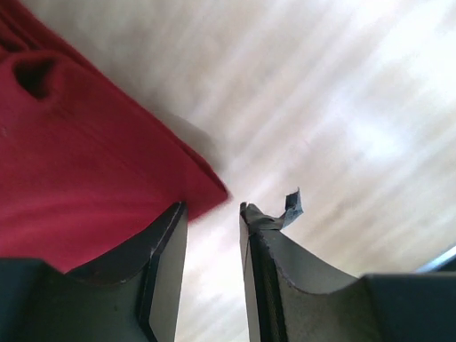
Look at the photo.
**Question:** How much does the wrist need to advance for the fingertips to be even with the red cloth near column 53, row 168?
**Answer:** 0.009 m

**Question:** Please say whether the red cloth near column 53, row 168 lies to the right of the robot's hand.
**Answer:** no

